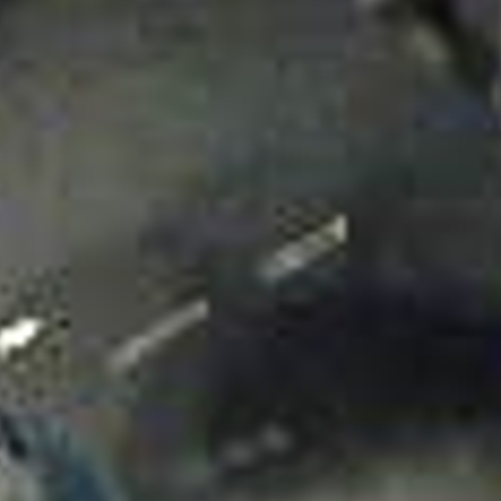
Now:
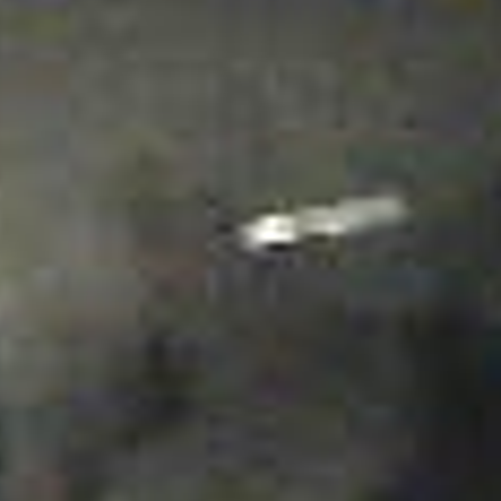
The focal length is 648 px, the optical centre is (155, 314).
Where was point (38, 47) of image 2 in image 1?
out of view
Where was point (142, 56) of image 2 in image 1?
out of view
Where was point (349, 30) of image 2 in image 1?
out of view
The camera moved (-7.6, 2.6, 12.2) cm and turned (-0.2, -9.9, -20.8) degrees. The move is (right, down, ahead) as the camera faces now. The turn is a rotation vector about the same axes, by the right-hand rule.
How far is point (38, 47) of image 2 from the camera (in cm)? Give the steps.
Match in image 1: out of view, so can't triangulate
Estimated depth ~ 30.6 cm
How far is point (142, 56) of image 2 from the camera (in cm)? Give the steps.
Match in image 1: out of view, so can't triangulate
Estimated depth ~ 27.4 cm
